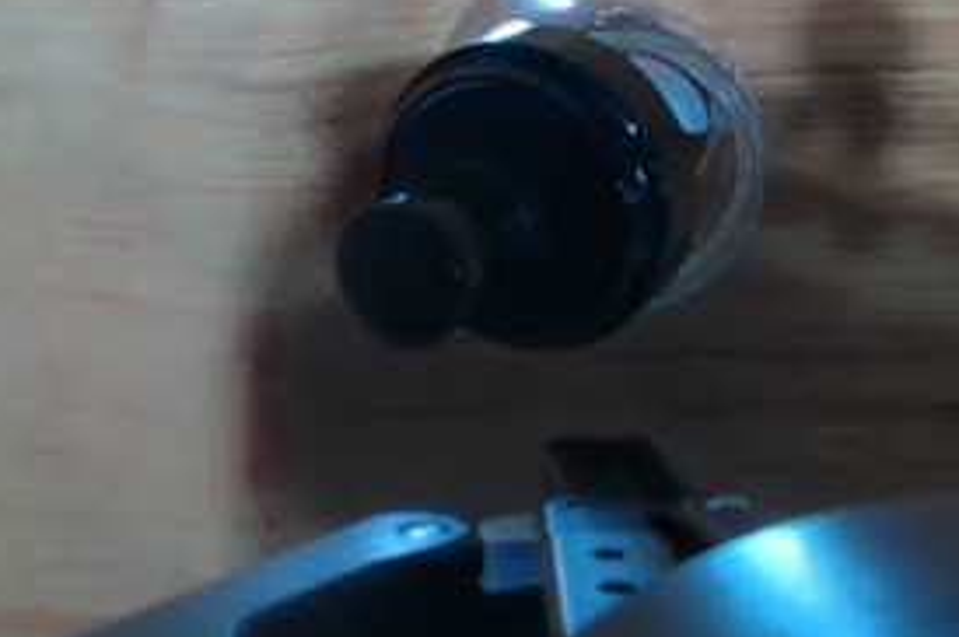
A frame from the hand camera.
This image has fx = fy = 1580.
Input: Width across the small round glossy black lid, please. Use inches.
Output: About 2.3 inches
